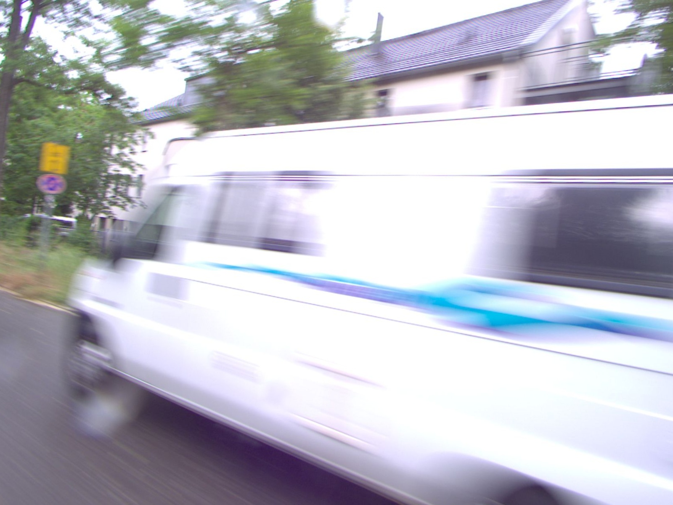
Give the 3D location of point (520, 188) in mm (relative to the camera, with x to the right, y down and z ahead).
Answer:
(893, -298, 1990)

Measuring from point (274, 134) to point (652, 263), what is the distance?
2.98m

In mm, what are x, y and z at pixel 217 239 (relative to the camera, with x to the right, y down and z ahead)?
(-843, -86, 2975)

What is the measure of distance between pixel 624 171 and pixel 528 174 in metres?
0.39

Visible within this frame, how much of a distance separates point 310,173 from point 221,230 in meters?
0.83

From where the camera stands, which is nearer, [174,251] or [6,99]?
[174,251]

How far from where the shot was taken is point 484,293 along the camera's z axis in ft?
6.35

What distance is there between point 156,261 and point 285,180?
1.84 m

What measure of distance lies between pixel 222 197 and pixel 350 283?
1331 mm

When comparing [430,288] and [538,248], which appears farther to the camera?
[538,248]

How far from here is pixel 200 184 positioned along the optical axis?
3246mm

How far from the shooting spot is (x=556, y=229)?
3441 millimetres

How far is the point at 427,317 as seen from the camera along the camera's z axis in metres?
2.06

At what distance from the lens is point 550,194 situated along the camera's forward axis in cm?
190

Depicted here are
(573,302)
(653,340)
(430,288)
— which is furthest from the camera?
(430,288)

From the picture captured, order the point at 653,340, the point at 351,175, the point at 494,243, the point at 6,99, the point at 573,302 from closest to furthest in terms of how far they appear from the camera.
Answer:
the point at 653,340
the point at 573,302
the point at 494,243
the point at 351,175
the point at 6,99

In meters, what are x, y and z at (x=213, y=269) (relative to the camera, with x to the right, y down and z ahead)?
(-0.85, 0.12, 2.92)

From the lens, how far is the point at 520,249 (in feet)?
11.8

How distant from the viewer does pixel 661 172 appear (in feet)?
5.53

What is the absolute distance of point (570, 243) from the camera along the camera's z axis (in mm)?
3372

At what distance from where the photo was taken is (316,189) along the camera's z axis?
265 centimetres

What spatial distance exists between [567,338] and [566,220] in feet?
5.61

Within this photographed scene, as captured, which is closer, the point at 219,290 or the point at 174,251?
the point at 219,290
